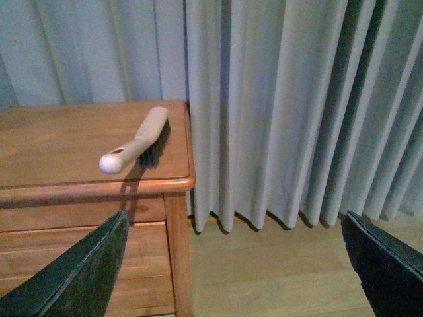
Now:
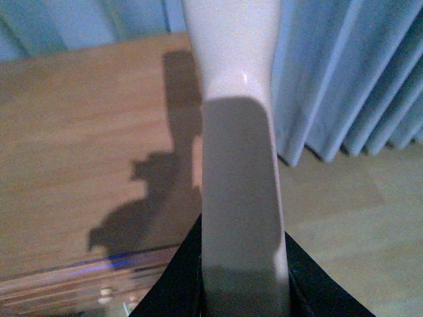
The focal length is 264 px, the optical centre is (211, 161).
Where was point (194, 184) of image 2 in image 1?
hidden
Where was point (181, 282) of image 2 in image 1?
on the gripper
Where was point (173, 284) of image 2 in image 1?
on the gripper
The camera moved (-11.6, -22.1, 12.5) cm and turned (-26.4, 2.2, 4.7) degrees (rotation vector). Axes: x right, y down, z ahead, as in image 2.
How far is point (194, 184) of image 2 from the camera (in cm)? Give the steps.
In image 1: hidden, so can't triangulate
Depth by eye ≈ 31.0 cm
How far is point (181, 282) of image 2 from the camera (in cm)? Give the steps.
In image 1: it moves with the camera, so can't triangulate
Depth by eye ≈ 6.7 cm
